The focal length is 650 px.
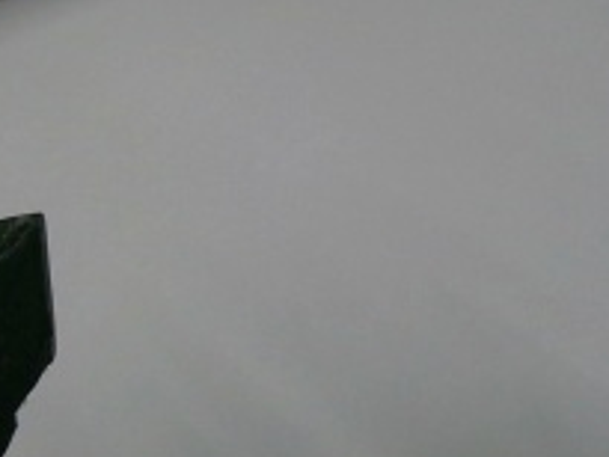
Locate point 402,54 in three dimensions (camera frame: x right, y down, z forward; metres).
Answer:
(0.050, -0.089, 0.324)

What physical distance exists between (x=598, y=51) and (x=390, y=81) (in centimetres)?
10.5

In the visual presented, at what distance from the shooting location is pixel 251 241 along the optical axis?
239 millimetres

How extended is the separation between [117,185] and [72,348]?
8.0 cm

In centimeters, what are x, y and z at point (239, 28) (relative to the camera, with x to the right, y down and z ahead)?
(-3.6, -11.2, 35.4)

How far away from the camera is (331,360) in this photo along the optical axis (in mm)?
201

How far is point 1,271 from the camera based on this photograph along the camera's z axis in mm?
78

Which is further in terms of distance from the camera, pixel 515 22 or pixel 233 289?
pixel 515 22

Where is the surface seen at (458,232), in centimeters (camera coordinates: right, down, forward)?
(5.6, 0.1, 23.5)

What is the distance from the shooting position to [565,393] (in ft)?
0.618

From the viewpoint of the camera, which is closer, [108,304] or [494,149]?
[108,304]

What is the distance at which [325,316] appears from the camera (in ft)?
0.700

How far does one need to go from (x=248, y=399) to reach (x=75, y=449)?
0.050 m

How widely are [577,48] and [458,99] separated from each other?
77 millimetres

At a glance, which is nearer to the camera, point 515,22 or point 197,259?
point 197,259

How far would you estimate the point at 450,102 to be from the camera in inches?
11.52

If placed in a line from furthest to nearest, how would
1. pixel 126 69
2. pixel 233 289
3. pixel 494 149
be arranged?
pixel 126 69
pixel 494 149
pixel 233 289

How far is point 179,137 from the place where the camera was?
0.940 ft

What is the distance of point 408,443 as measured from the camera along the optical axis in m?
0.181

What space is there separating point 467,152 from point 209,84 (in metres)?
0.131

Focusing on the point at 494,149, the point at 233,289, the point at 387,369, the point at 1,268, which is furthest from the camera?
the point at 494,149

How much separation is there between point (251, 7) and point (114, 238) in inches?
7.48

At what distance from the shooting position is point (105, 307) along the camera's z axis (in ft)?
0.727
